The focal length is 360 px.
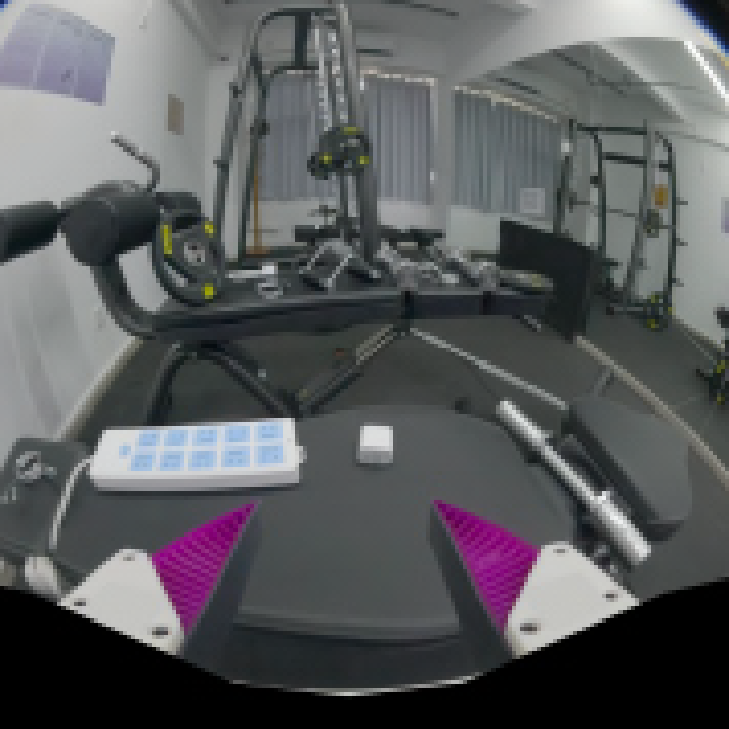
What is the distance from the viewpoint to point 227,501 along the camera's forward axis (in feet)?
1.29

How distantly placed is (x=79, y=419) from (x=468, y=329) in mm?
2317

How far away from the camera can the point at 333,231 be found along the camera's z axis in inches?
90.52

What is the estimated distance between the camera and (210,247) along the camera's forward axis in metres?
0.85

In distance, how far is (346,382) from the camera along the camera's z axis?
42.04 inches

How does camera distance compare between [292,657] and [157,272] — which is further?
[157,272]

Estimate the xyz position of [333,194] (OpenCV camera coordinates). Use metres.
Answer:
(-0.361, -2.104, 4.075)

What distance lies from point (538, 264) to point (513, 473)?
8.372 feet

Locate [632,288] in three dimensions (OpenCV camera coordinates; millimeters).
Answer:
(2953, -841, 3021)

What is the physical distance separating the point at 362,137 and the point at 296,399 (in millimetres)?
1575

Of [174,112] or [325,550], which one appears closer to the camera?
[325,550]

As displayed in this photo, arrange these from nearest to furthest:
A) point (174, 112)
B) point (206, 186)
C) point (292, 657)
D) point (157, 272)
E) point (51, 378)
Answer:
point (292, 657), point (157, 272), point (51, 378), point (174, 112), point (206, 186)

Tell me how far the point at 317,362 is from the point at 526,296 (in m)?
1.16

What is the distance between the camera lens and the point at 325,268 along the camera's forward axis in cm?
97.4

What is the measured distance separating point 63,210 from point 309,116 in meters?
3.89

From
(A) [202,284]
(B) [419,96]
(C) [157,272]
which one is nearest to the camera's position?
(C) [157,272]

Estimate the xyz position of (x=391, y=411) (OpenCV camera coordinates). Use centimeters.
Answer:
(4.2, 7.4, 56.1)

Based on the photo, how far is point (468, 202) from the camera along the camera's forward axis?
4.47 metres

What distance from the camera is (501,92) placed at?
3612 millimetres

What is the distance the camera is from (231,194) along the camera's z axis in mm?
3557

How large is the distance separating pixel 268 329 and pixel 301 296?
0.11m

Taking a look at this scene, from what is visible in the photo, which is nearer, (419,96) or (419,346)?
(419,346)

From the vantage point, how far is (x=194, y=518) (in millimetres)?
365
